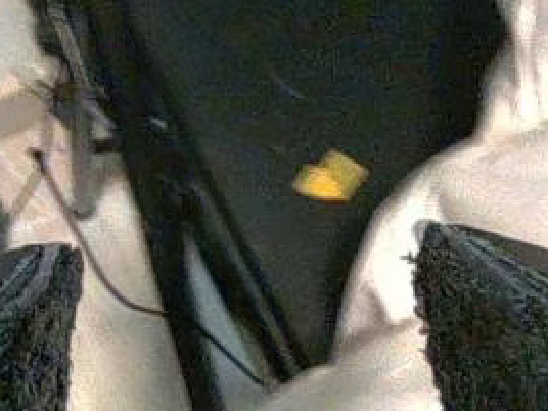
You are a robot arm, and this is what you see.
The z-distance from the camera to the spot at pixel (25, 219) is 0.895 m.
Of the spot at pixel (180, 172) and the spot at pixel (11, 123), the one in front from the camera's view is the spot at pixel (180, 172).
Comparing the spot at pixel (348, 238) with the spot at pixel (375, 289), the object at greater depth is the spot at pixel (348, 238).
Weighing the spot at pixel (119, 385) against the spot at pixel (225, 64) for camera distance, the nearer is the spot at pixel (225, 64).
